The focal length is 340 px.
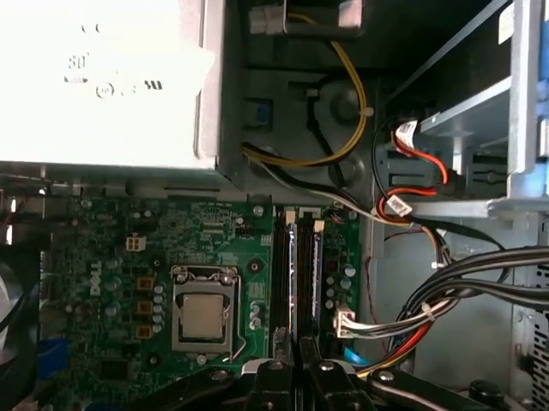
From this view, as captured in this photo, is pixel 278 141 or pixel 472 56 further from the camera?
pixel 278 141

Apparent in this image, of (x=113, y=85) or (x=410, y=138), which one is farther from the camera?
(x=410, y=138)

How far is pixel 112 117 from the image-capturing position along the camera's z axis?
12.0cm

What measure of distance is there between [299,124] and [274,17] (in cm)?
9.9

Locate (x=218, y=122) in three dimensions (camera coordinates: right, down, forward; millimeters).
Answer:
(-20, -31, 121)

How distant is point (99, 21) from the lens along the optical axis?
11.9cm

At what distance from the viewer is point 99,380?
25.8 cm

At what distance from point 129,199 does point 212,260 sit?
0.259 ft

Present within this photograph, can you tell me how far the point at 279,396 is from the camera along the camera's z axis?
8.5cm

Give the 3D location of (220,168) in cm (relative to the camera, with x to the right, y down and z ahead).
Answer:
(-2.0, -1.6, 13.0)

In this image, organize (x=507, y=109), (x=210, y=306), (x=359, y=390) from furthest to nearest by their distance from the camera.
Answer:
(x=210, y=306) → (x=507, y=109) → (x=359, y=390)

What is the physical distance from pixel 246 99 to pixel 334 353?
21.1 cm

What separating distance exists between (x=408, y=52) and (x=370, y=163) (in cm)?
8.5

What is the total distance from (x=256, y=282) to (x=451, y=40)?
198mm

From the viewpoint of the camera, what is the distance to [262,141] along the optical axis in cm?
27.3

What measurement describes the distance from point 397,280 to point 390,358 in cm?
8.1

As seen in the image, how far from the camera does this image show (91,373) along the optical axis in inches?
10.15

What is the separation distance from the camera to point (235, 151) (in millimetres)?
192

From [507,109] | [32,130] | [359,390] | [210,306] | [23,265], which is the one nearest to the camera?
[359,390]

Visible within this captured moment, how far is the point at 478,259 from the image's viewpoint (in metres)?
0.201

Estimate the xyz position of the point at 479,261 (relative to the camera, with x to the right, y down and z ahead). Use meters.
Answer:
(0.122, 0.031, 0.200)

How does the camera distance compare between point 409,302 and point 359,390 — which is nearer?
point 359,390

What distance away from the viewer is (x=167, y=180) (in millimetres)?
193
